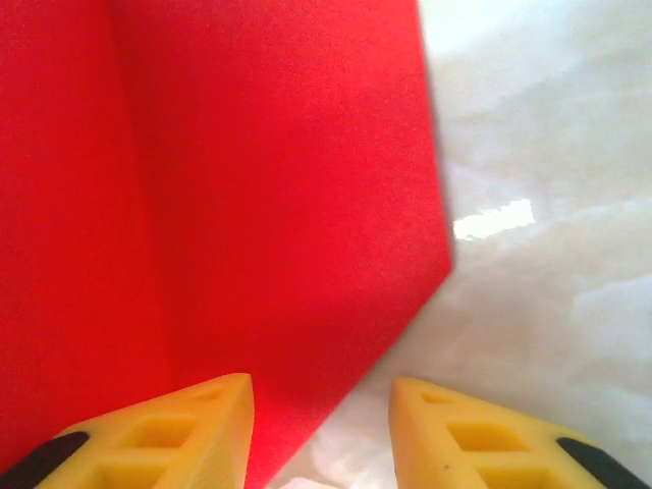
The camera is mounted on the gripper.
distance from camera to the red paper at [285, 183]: 9cm.
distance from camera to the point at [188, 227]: 10cm.
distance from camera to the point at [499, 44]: 7cm.
